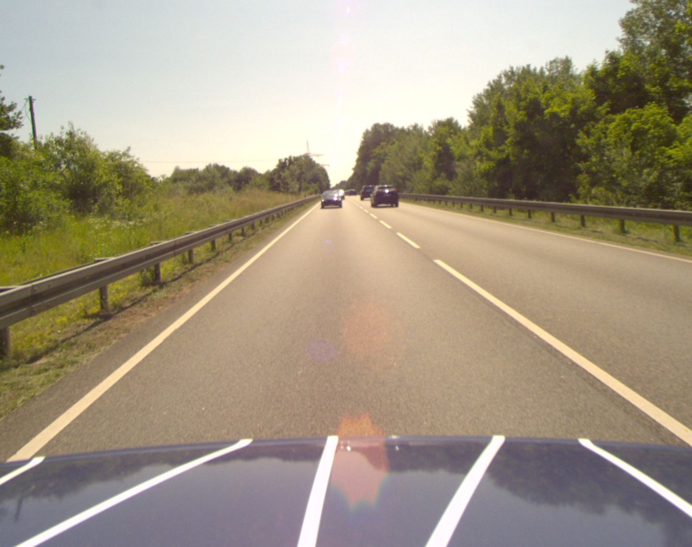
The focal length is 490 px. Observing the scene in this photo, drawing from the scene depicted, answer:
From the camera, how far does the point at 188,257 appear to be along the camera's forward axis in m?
10.5

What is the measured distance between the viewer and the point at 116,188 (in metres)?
15.2

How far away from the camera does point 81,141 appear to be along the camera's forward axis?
49.4 feet

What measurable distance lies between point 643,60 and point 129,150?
27010mm

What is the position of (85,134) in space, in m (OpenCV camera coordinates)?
(-8.45, -4.48, 15.12)

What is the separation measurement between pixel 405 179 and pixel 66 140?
51651mm

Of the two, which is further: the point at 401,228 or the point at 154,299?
the point at 401,228

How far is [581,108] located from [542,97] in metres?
1.93

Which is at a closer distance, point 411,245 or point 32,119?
point 411,245

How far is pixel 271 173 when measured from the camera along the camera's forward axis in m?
75.9

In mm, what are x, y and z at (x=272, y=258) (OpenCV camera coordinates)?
(-1774, -387, 11744)

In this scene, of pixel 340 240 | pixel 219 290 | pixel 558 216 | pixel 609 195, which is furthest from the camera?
pixel 609 195

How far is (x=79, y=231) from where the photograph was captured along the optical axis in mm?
12912

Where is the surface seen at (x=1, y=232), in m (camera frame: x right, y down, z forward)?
(-8.04, -0.98, 11.21)

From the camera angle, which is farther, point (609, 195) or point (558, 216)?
point (609, 195)

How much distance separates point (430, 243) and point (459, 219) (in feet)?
27.1

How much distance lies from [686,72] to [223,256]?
991 inches

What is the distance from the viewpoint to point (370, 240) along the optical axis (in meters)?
14.9

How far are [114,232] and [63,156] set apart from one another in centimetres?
484

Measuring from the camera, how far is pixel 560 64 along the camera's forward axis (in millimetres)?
48749

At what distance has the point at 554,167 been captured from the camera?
2365 centimetres

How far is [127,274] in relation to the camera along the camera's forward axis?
682cm

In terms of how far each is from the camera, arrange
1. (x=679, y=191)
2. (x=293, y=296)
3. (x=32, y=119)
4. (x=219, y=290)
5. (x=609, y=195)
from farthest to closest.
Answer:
(x=32, y=119) > (x=609, y=195) > (x=679, y=191) > (x=219, y=290) > (x=293, y=296)
